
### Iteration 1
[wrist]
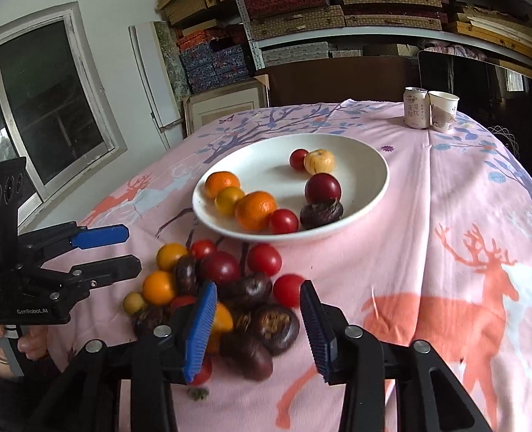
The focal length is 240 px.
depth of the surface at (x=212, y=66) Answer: Roughly 1.411 meters from the viewpoint.
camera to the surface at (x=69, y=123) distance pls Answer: Around 0.981 meters.

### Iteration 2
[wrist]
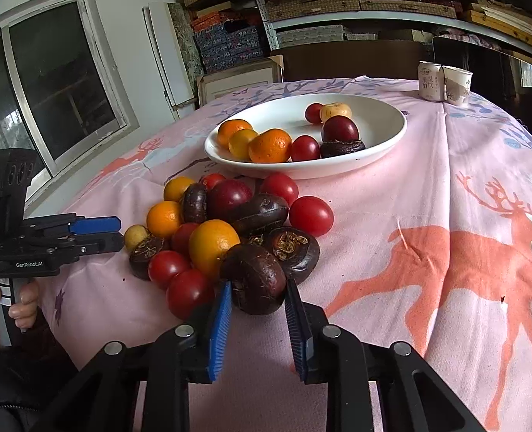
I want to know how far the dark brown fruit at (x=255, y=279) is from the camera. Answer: Close to 0.110 meters.
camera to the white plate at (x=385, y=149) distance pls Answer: Maybe 0.189 meters.
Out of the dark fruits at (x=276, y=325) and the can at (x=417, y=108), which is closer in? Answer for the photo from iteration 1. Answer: Closer: the dark fruits
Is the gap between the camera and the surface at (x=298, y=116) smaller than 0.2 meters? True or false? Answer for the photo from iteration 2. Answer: False.
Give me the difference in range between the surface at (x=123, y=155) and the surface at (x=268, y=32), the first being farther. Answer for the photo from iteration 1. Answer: My estimate is 0.183 meters.
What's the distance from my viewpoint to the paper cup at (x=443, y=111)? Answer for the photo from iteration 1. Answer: Looks like 0.362 meters.
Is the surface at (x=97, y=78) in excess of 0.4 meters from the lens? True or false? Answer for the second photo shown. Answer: True.
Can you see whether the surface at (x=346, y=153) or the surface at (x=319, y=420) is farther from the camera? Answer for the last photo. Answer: The surface at (x=346, y=153) sits farther back.
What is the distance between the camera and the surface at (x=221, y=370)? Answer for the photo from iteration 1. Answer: That's 0.146 meters.
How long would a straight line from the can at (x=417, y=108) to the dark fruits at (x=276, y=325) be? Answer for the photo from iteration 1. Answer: Close to 0.515 meters.
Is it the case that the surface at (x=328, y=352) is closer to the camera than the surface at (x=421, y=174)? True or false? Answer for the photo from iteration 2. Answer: True.
